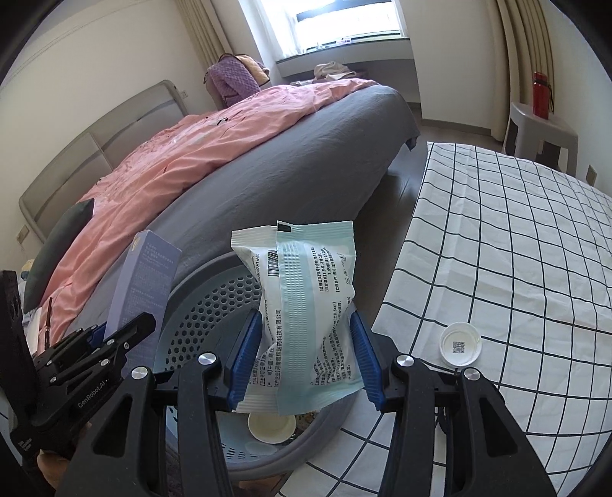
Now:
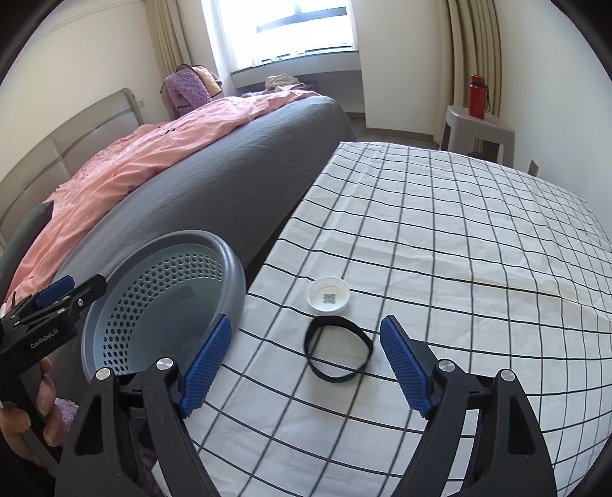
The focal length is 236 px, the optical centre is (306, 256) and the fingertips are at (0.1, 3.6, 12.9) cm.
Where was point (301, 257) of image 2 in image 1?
[423, 293]
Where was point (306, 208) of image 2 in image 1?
[419, 229]
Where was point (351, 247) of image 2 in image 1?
[473, 282]
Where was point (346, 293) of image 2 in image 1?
[476, 341]
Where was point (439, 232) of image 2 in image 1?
[545, 264]
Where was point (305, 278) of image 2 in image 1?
[432, 321]
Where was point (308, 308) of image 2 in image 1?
[440, 361]
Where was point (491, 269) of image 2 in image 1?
[586, 309]
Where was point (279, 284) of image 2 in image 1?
[404, 329]
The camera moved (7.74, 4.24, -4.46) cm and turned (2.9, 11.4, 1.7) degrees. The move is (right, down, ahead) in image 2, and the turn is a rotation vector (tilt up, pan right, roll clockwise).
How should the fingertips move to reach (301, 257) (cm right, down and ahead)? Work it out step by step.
In image 1: (423, 293)
Lens distortion: too large to triangulate
Estimated depth ≈ 26.5 cm
Right of the camera = (x - centre x) · depth / focal length = (301 - 306) · 26.5 / 236 = -0.6 cm
Down from the camera = (y - centre y) · depth / focal length = (257 - 256) · 26.5 / 236 = 0.1 cm
From the fingertips = (right, down, depth) - fingertips = (-0.6, 0.1, 26.5) - (0.1, 3.6, 12.9) = (-0.7, -3.5, 13.6) cm
Would the fingertips close on that exact spot? no
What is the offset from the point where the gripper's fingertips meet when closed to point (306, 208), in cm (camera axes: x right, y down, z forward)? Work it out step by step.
In image 1: (419, 229)
Lens distortion: too large to triangulate
Estimated depth ≈ 31.1 cm
Right of the camera = (x - centre x) · depth / focal length = (306 - 306) · 31.1 / 236 = 0.0 cm
Down from the camera = (y - centre y) · depth / focal length = (208 - 256) · 31.1 / 236 = -6.3 cm
From the fingertips = (right, down, depth) - fingertips = (0.0, -6.3, 31.1) - (0.1, 3.6, 12.9) = (-0.1, -9.9, 18.2) cm
Would the fingertips close on that exact spot? no
